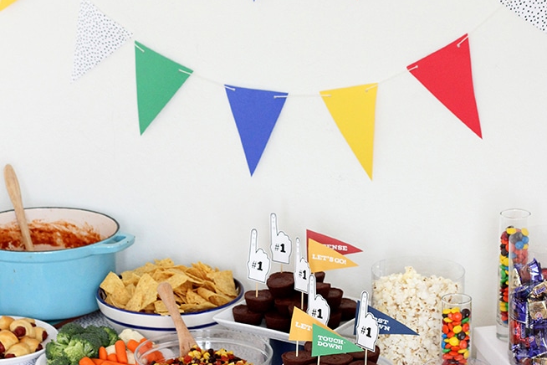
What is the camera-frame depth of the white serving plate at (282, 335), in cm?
149.3
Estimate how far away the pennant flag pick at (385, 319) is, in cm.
137.7
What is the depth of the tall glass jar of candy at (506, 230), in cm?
145.1
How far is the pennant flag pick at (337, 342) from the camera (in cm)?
131.8
